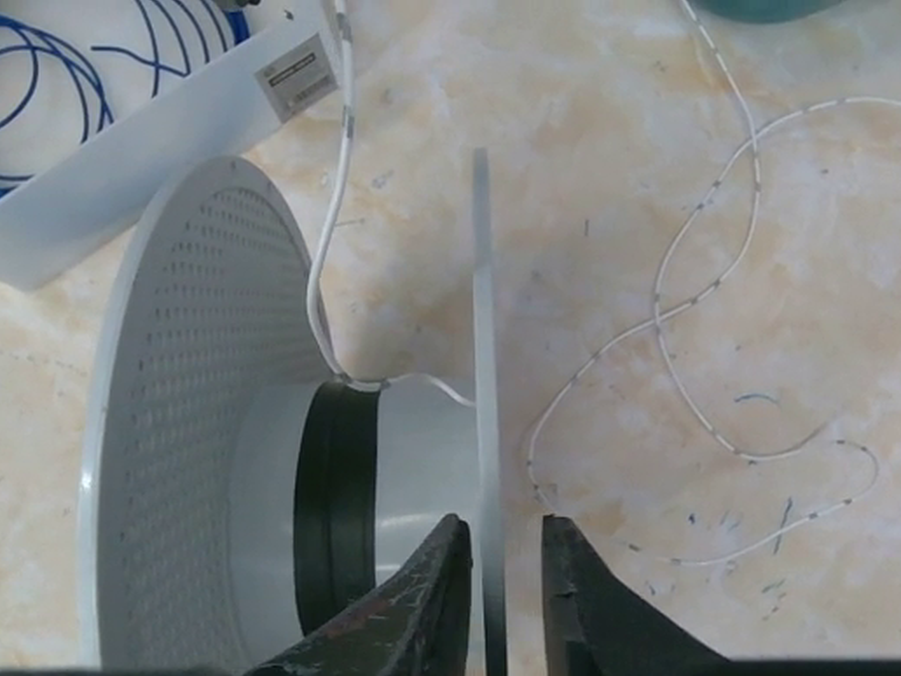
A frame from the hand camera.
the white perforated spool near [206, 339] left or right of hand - Left
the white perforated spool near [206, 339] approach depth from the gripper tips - 1.6 inches
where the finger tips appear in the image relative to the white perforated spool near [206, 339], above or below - Below
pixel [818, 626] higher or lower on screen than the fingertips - Lower
